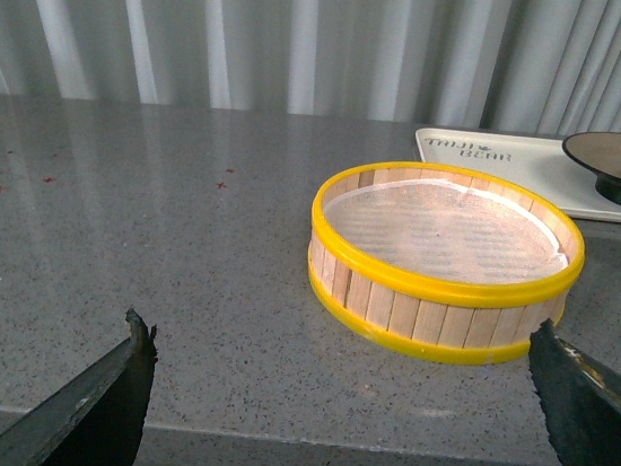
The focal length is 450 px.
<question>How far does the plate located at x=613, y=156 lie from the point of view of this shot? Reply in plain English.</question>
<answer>The camera is separated from the plate located at x=613, y=156 by 63.5cm.</answer>
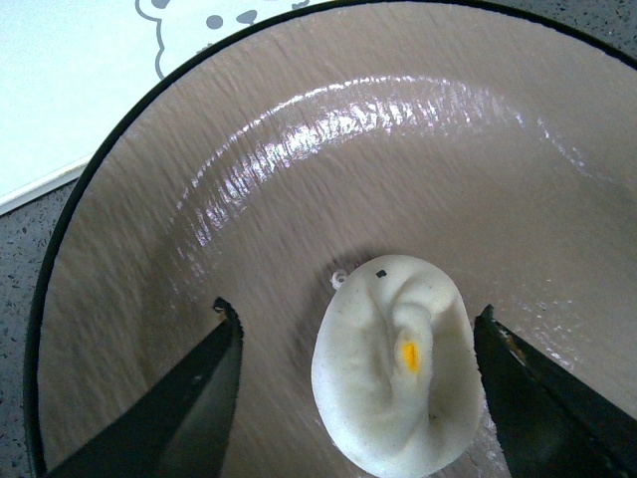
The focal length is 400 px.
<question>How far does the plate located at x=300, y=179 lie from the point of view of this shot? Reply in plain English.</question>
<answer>The camera is separated from the plate located at x=300, y=179 by 14.5cm.</answer>
